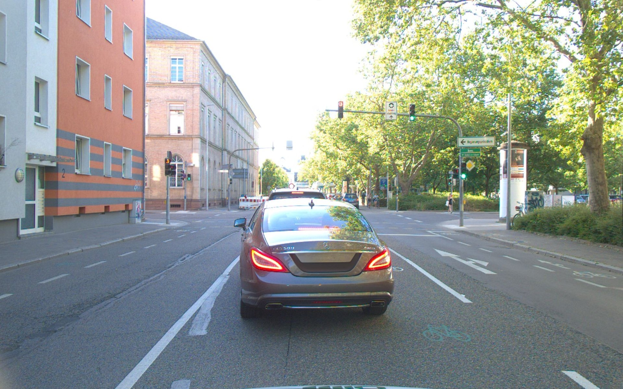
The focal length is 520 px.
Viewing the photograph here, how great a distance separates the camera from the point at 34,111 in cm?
1630

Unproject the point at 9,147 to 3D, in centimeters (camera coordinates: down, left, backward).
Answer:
(-119, 869, -1485)

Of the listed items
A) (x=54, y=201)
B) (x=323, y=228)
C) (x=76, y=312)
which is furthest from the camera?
(x=54, y=201)

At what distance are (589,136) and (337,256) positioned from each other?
14.4 m

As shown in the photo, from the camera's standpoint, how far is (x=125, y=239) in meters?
17.8

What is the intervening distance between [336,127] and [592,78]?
56569 mm

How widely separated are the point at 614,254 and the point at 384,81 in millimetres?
38079

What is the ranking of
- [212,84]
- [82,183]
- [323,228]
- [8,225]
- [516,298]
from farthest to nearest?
[212,84] → [82,183] → [8,225] → [516,298] → [323,228]

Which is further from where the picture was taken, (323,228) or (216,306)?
(216,306)

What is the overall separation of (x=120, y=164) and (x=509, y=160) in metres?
19.8

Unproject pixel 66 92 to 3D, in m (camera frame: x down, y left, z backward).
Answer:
(-3.32, 8.76, -18.38)

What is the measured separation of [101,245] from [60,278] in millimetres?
6247

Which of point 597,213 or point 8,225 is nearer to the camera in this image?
point 8,225

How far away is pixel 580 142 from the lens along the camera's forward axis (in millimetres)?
19918

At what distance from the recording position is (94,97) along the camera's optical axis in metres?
20.8

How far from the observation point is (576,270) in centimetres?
1137

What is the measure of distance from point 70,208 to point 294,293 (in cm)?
1575

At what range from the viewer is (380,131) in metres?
49.6

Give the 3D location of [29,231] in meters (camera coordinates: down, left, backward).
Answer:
(1.22, 9.19, -16.74)

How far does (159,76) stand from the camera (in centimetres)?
4411

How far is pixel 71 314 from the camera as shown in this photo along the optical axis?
6.90 meters

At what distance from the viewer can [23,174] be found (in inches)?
604

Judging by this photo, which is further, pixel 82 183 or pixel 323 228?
pixel 82 183
